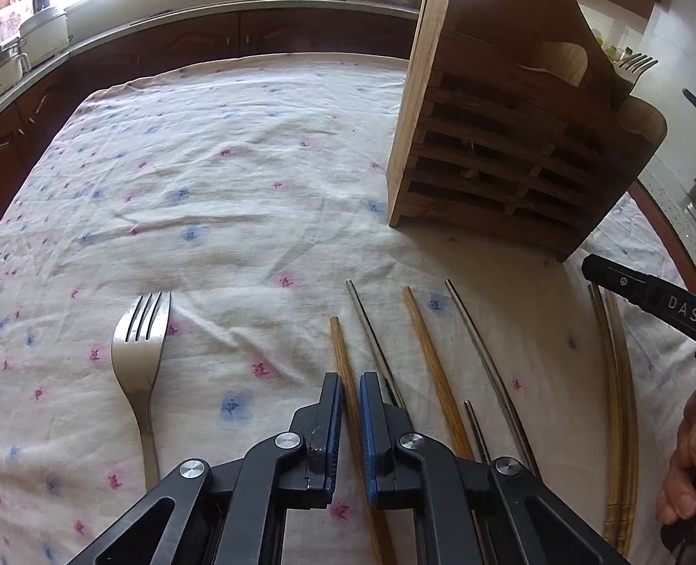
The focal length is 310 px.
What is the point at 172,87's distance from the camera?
28.6 centimetres

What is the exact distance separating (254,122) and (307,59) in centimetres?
18.6

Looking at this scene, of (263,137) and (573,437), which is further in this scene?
(263,137)

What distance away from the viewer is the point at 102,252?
0.476 feet

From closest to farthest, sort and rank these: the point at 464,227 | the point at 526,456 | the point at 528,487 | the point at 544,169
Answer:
the point at 528,487 → the point at 526,456 → the point at 544,169 → the point at 464,227

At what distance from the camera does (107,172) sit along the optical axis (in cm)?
18.8

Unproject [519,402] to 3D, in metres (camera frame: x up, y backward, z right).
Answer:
(-0.058, -0.131, 0.086)

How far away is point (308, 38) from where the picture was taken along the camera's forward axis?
84.9 cm

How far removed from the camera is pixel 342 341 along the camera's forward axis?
137 mm

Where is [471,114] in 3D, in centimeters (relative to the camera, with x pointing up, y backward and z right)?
(7.7, -12.0, 5.6)

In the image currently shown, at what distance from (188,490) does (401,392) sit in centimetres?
9.7

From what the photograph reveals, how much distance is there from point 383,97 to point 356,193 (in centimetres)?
18.1

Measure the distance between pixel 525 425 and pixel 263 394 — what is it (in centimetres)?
12.5

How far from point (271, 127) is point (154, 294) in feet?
0.548

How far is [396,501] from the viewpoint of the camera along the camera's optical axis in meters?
0.059

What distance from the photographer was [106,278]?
0.137 m

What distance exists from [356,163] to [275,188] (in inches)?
2.52

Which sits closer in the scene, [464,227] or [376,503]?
[376,503]

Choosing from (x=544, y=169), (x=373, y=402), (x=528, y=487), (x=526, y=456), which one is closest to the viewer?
(x=528, y=487)

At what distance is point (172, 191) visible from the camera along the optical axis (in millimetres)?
179

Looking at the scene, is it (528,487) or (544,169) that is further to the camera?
(544,169)

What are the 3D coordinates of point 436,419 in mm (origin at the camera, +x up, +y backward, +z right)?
(-59, -122, 39)

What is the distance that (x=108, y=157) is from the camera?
0.653 ft
